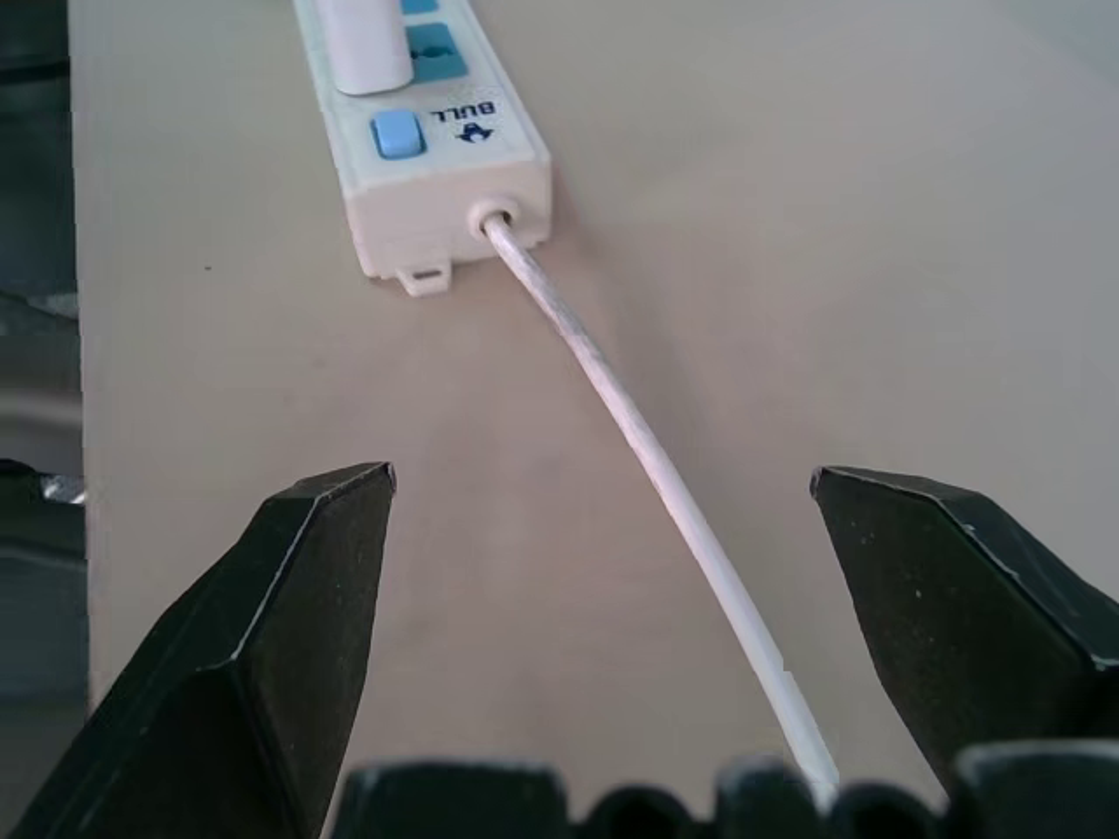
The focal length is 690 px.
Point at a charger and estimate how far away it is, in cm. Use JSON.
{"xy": [369, 42], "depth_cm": 18.6}
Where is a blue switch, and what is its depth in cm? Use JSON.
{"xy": [397, 133], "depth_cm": 18.2}
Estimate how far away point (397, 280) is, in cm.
21.1
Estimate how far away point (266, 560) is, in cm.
6.6
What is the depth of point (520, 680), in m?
0.131
